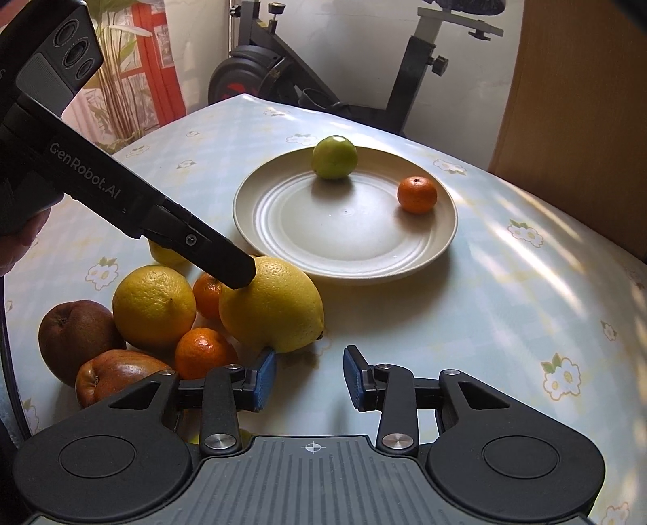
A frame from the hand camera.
Camera distance of the spot at (409, 207)?
Answer: 26.2 centimetres
Is the spot at (227, 296) or is the spot at (442, 180) the farther one from the camera?
Answer: The spot at (442, 180)
How much farther than the spot at (461, 164) is the spot at (315, 129) from the camera?
Answer: 6.1 centimetres
